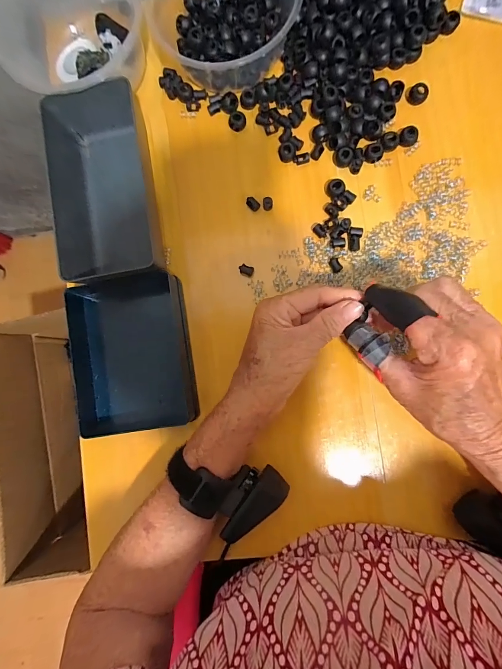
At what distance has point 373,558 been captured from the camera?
0.264 meters

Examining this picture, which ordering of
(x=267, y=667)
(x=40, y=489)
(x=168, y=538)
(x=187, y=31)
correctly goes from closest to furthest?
1. (x=267, y=667)
2. (x=168, y=538)
3. (x=187, y=31)
4. (x=40, y=489)

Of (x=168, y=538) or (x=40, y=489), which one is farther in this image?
(x=40, y=489)

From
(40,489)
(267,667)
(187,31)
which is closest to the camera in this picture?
(267,667)

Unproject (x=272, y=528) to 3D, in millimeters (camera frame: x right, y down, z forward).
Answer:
(21, 188, 315)

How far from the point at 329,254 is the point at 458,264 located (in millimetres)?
120

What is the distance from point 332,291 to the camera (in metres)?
0.261

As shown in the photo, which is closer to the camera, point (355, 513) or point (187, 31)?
point (355, 513)

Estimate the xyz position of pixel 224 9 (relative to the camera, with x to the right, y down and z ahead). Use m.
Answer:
(-0.027, -0.333, 0.332)

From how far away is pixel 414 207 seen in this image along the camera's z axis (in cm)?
31.8

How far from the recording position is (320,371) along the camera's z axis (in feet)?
1.043

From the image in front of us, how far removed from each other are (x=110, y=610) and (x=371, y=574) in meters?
0.200

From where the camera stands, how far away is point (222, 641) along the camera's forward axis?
222 mm

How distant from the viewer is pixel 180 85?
1.131ft

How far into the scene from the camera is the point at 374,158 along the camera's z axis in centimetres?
32.0

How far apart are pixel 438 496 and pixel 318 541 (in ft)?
0.378

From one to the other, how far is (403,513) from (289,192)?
32.8 centimetres

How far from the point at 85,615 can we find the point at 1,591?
3.341ft

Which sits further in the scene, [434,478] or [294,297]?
[434,478]

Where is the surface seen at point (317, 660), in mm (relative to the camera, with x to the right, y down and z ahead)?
(41, 200, 199)

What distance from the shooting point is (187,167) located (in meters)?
0.347

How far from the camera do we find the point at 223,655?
0.215 m

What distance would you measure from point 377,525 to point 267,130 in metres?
0.401
